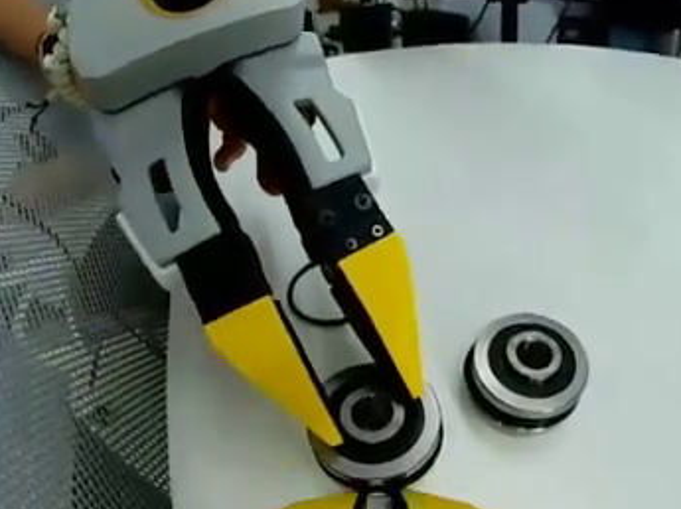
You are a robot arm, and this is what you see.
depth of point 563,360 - 4.9 inches.
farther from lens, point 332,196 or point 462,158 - Point 462,158.
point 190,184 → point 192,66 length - 1.6 inches.
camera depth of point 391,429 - 4.6 inches.
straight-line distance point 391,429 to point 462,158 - 8.2 inches.
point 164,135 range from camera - 4.9 inches.
